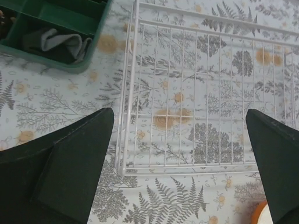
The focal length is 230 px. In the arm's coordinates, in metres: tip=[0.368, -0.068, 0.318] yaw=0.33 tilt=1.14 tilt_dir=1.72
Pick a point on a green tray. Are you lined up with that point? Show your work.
Green tray: at (35, 2)
Spot straight below the gripper: (124, 130)
Gap right in the picture ~ -0.162 m
Gap up in the picture ~ 0.202 m
Picture right, in the arm's axes = (cos(yaw), sin(yaw)) = (cos(0.33), sin(0.33)) = (0.946, 0.324)
Picture up, in the arm's axes = (-sin(yaw), cos(yaw)) = (-0.324, 0.946)
Move = gap right * picture right + gap up * picture up = -0.162 * (0.946, 0.324) + 0.202 * (-0.324, 0.946) = (-0.219, 0.139) m
New position = tip + move = (0.368, -0.068) + (-0.219, 0.139) = (0.149, 0.071) m
Distance to move = sqrt((-0.219)**2 + 0.139**2) = 0.259 m
Lined up (within 0.02 m)? 0.259 >= 0.02, so no
